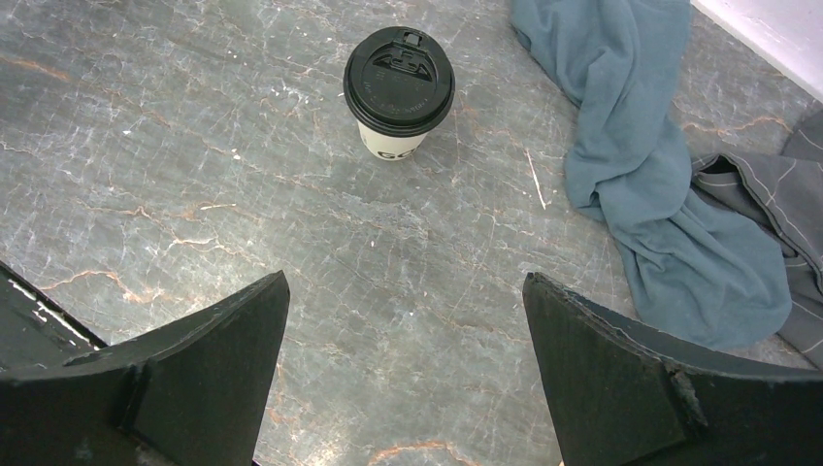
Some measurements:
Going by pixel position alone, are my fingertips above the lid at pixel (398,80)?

no

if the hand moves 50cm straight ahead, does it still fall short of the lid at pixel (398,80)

no

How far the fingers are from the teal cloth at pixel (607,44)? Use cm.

about 39.6cm

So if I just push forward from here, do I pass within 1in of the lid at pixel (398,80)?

no

